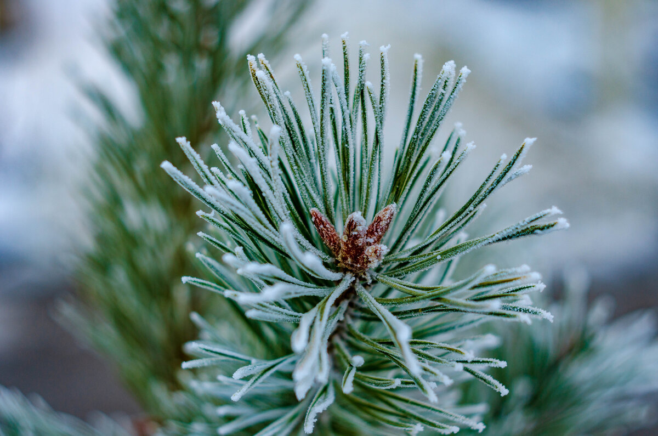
<question>What distance separates the brown bud at x=354, y=242 from the camera? Tell me briefly.</question>
<answer>Approximately 116 mm.</answer>
<question>Before I do anything, I need to know how wide the brown bud at x=354, y=242 is. Answer in a sentence.</question>
<answer>My estimate is 5 mm.</answer>
<question>Give me the longest visible dimension of the brown bud at x=354, y=242. Tell me briefly.</question>
<answer>close to 13 mm</answer>
